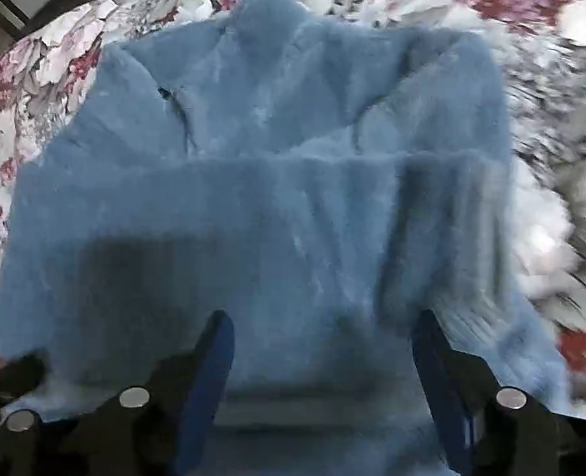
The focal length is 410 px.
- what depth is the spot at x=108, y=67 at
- 25.2 cm
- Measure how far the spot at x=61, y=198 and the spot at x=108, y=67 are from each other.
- 9.8 cm
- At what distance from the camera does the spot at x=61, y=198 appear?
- 23.8 cm
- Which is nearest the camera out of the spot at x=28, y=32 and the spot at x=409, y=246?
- The spot at x=409, y=246
